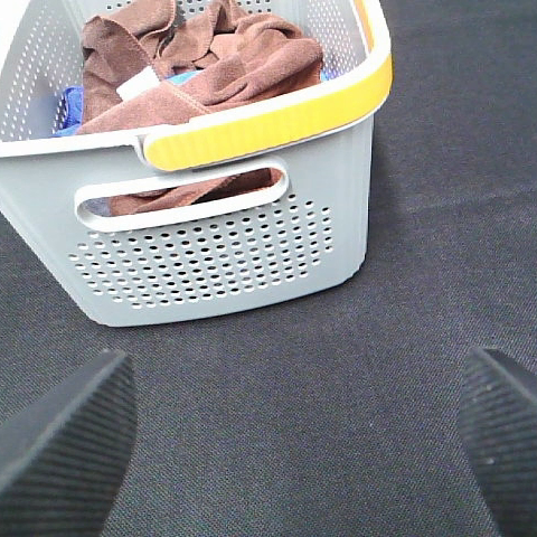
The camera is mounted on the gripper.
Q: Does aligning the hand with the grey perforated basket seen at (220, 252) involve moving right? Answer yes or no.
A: no
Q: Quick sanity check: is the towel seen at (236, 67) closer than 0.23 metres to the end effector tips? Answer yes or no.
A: no
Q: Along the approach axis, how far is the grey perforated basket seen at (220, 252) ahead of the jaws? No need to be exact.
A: 0.24 metres
